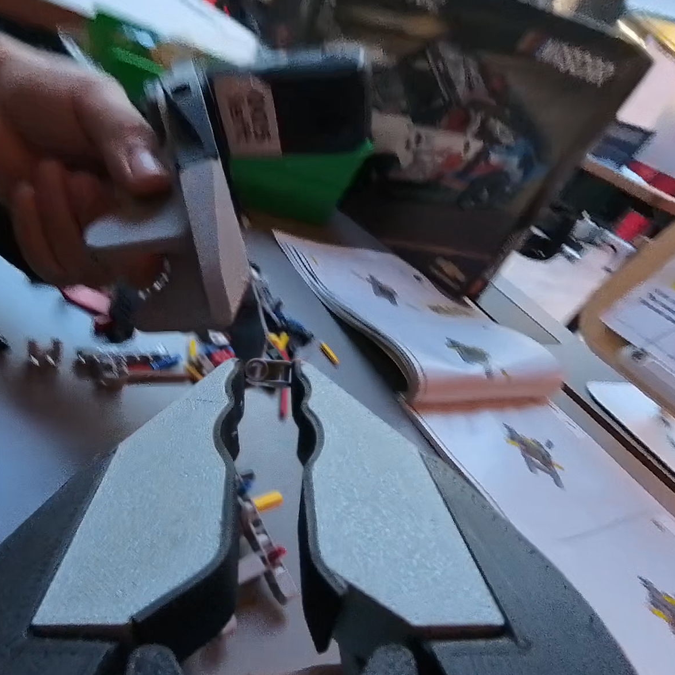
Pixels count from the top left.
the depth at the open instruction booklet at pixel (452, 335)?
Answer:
roughly 46.1 centimeters
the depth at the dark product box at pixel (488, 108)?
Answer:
roughly 57.1 centimeters
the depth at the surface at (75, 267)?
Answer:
roughly 21.3 centimeters
